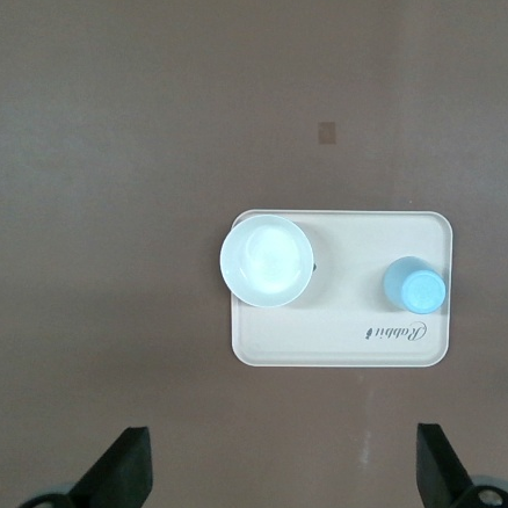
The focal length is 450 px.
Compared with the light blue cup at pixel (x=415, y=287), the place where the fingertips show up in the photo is lower.
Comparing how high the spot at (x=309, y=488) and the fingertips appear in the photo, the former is lower.
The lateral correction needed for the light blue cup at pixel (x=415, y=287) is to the right.
